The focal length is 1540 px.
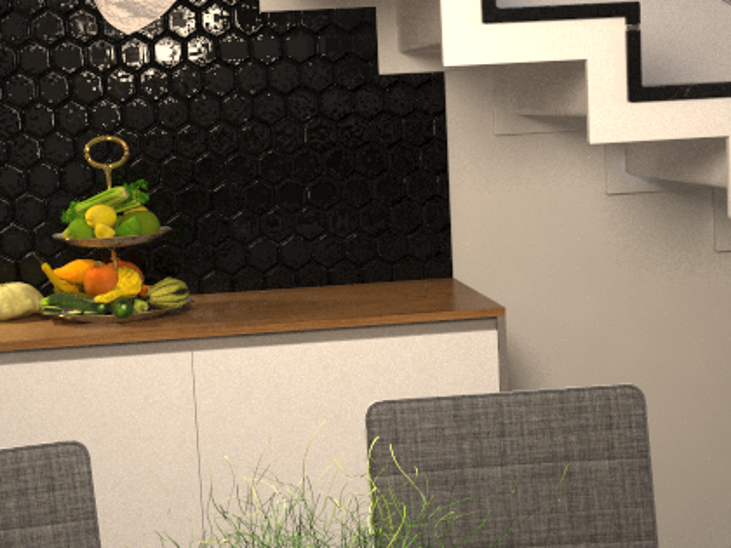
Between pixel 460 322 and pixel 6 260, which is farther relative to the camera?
pixel 6 260

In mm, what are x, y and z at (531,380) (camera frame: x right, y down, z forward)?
(442, 283, 4104)

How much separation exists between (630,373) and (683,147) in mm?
777

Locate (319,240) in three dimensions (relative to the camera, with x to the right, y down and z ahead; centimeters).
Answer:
(-12, -8, 396)

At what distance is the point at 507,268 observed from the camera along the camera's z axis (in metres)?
4.06

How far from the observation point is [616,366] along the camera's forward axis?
13.5ft

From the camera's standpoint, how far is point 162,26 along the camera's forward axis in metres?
3.85

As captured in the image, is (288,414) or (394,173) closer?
(288,414)

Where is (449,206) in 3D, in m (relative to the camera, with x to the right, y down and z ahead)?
(0.22, -0.18, 4.00)

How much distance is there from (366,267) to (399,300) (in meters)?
0.36

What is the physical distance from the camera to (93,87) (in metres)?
3.84

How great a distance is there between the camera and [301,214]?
3951 millimetres

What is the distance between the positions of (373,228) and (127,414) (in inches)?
36.7

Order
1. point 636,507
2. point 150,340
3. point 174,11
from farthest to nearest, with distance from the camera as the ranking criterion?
point 174,11, point 150,340, point 636,507

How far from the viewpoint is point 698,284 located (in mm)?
4139

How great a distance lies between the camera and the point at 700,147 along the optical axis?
349 cm

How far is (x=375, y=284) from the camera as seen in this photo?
3.97 meters

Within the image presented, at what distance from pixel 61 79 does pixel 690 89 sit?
1577 millimetres

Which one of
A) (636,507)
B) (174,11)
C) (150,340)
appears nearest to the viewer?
(636,507)

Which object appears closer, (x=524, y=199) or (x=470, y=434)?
(x=470, y=434)

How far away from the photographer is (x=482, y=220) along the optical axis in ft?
13.2

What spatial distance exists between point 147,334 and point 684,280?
5.09 feet

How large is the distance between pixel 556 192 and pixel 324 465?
1079 mm
